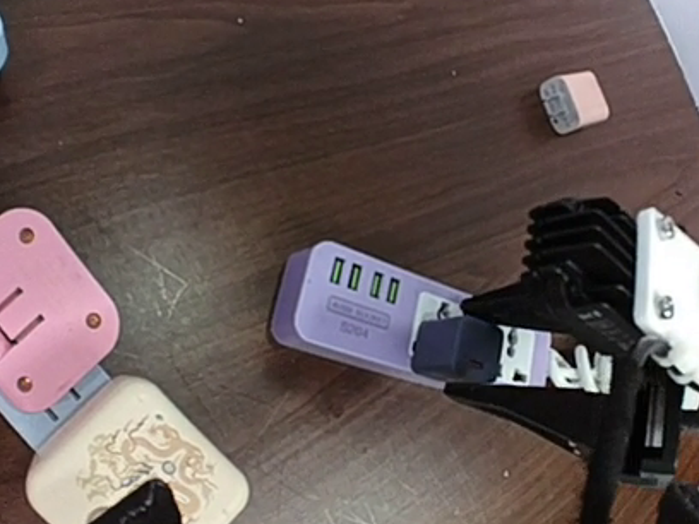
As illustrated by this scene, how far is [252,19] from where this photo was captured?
1.000ft

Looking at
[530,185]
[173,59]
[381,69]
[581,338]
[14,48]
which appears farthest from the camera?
[530,185]

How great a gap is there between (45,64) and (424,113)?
8.81 inches

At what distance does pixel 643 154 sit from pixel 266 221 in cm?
36.0

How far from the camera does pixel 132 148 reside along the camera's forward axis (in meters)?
0.26

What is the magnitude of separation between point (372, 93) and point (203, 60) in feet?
0.34

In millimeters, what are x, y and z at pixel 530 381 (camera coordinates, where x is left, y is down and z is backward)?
(-102, 69, -312)

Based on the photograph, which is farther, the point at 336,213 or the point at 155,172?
the point at 336,213

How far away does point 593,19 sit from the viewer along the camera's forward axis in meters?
0.47

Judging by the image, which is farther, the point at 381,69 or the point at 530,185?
the point at 530,185

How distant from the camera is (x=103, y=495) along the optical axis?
0.510 feet

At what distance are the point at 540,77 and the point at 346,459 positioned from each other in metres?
0.31

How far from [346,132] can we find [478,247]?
0.11m

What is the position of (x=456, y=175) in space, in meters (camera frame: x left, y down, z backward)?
(-0.067, -0.054, -0.354)

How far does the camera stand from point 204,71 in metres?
0.29

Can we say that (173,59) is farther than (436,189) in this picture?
No

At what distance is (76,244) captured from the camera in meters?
0.24

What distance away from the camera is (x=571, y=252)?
14.2 cm

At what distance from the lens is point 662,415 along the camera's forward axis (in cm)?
17.9

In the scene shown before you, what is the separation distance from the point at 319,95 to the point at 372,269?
109 millimetres

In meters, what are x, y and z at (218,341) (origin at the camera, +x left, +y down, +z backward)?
(0.062, 0.038, -0.268)

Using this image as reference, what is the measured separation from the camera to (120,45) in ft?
0.87

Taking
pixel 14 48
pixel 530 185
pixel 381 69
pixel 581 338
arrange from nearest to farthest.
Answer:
pixel 581 338, pixel 14 48, pixel 381 69, pixel 530 185
